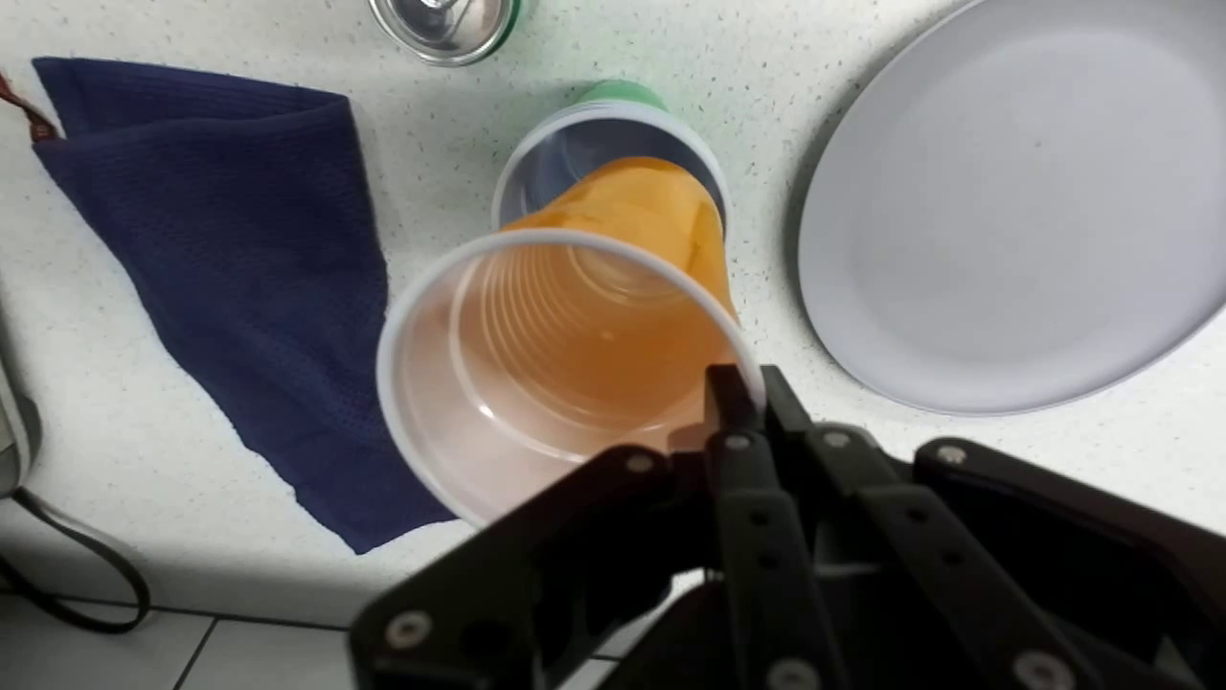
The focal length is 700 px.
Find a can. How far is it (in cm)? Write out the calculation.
Location: (453, 32)
Edges: (387, 33), (510, 33)
Size in the image = 510 - 387 = 123 px
Real size ≈ 4.4 cm
Distance = focal length · real size / size in the image = 700 · 4.4 / 123 = 25.0 cm
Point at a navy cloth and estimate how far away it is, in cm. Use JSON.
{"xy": [206, 169], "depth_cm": 37.3}
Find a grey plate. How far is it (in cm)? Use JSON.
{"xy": [1010, 257], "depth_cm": 39.9}
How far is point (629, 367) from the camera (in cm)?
23.0
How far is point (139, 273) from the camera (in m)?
0.403
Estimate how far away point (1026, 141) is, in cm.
36.7
